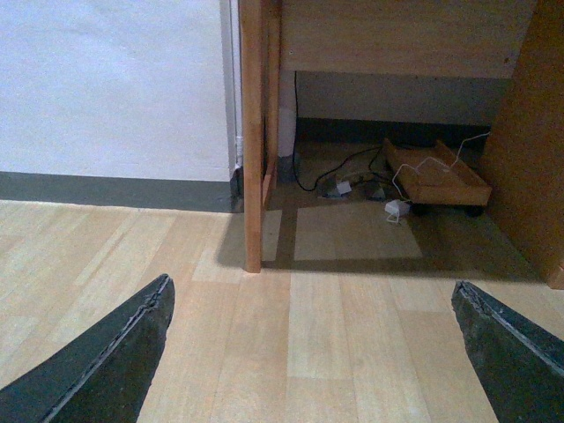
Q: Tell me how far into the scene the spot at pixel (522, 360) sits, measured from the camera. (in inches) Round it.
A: about 3 in
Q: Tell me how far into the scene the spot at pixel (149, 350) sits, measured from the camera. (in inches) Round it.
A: about 3 in
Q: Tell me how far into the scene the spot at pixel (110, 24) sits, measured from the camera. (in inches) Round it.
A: about 36 in
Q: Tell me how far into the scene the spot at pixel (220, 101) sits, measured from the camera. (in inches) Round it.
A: about 40 in
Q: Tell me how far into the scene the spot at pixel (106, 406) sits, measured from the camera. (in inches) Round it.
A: about 3 in
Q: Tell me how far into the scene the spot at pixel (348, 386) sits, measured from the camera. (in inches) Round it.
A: about 24 in
